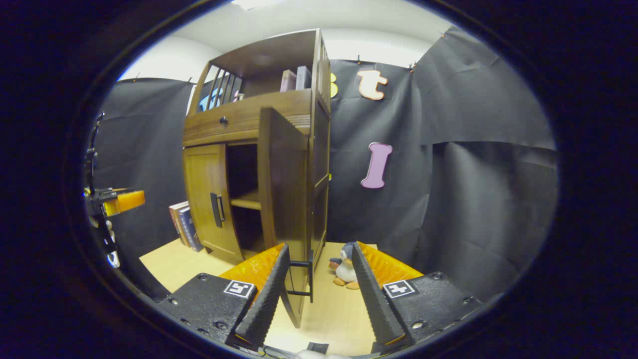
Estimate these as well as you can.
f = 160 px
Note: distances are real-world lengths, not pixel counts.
The straight-line distance between the point at 408,156 and the point at 374,92 is 50.0cm.
The point at 380,158 has a depth from the camera of 85.1cm.
In the real scene, the point at 380,158 and the point at 263,85 are separated by 84.9cm, point to point.
